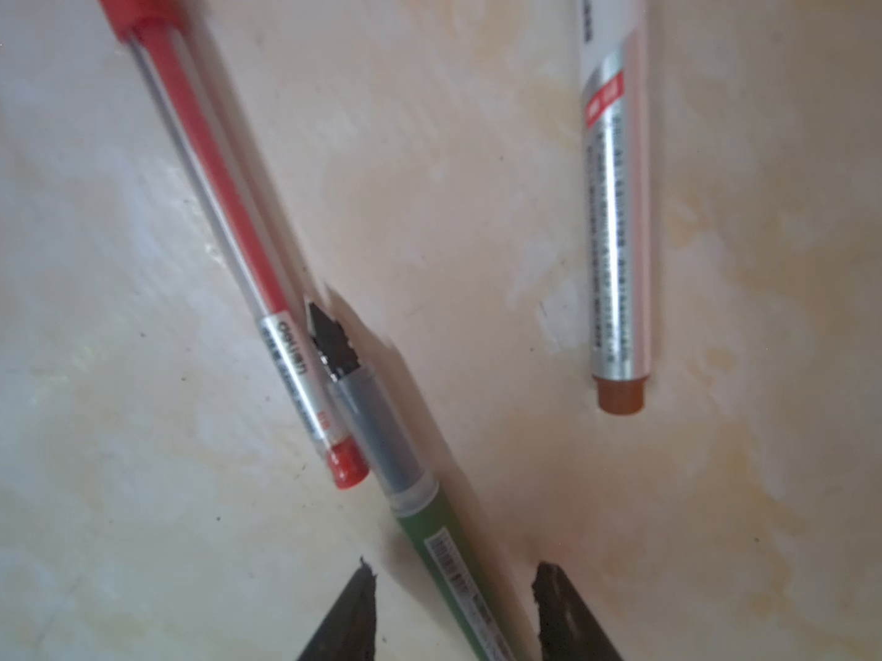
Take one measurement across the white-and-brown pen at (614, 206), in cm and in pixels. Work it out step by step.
Real size ≈ 1.2 cm
Endpoints: (585, 208), (654, 205)
Apparent size = sqrt((654 - 585)^2 + (208 - 205)^2) = 69 px
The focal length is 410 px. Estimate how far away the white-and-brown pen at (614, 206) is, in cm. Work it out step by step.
Depth = focal length * real size / apparent size = 410 * 1.2 / 69 = 7.1 cm
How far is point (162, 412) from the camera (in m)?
0.095
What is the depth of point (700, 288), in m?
0.081
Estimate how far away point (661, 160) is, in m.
0.075
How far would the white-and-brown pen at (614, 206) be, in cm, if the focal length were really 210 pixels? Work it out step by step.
Depth = focal length * real size / apparent size = 210 * 1.2 / 69 = 3.7 cm
